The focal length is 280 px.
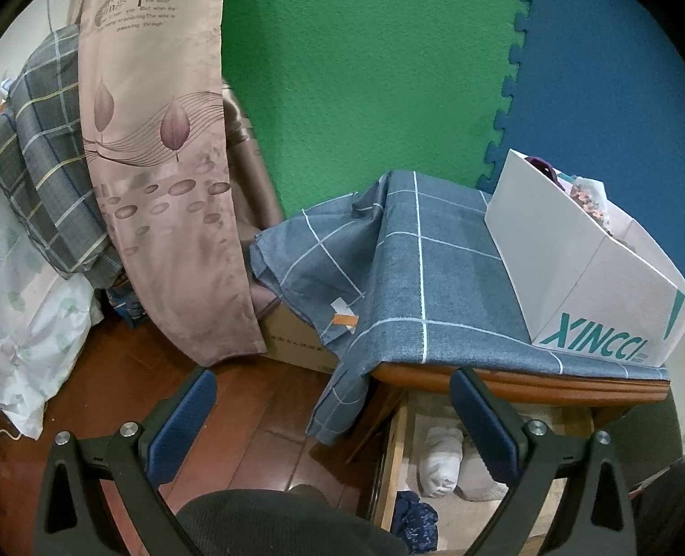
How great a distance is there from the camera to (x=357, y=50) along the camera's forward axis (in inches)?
15.84

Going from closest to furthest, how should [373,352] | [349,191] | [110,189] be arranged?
[373,352]
[110,189]
[349,191]

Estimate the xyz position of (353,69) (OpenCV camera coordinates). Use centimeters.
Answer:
(2.5, -40.7, 43.2)

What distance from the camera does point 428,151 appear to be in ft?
1.633

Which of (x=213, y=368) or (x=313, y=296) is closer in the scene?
(x=313, y=296)

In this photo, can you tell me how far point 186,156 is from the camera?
411mm

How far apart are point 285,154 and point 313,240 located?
0.236 metres

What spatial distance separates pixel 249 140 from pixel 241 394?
1.957ft

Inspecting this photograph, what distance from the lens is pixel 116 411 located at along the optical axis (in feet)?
1.597

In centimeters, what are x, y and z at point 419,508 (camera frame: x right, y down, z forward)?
(9.1, 26.0, 22.6)

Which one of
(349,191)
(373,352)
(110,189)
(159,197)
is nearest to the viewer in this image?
(373,352)

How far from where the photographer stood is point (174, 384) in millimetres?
592

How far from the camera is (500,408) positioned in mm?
73

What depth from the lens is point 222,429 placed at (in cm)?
53.0

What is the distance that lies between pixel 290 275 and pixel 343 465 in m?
0.425

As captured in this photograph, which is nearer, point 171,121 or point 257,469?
point 171,121

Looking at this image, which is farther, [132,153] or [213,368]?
[213,368]

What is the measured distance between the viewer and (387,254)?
0.872 ft

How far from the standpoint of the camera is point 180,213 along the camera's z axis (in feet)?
1.453

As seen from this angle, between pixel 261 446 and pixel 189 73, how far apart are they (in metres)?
0.764

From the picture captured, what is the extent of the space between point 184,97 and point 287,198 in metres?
0.334

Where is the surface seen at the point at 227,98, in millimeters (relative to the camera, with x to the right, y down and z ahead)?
(-251, -406, 488)

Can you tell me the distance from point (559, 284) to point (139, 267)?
611 mm
